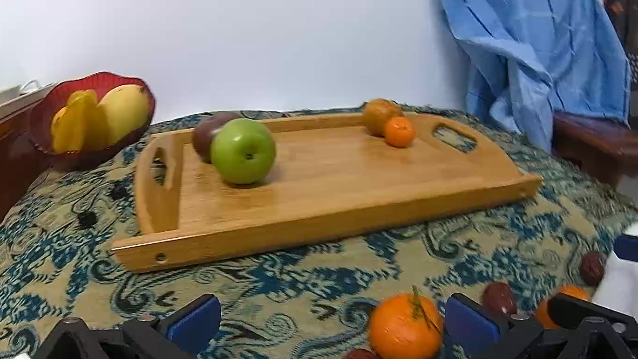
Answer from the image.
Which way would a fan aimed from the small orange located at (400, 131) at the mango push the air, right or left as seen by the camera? left
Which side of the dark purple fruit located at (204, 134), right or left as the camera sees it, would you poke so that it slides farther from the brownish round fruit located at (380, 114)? right
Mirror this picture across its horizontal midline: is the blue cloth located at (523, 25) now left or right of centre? right
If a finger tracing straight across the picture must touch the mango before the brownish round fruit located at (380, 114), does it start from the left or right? left
